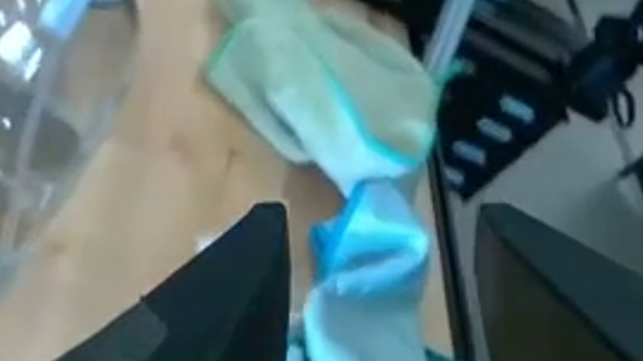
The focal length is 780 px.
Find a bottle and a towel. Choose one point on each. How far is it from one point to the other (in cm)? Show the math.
Bottle: pixel (29, 72), depth: about 28.5 cm
Towel: pixel (326, 84), depth: about 56.8 cm
Gap in the image plane: about 11.3 cm
Depth gap = 56.8 - 28.5 = 28.3 cm
Distance = sqrt(gap in the image plane^2 + depth gap^2) = sqrt(11.3^2 + 28.3^2) = 30.5 cm
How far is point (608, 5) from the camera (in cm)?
396.1
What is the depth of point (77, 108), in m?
0.299
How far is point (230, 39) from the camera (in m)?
0.601
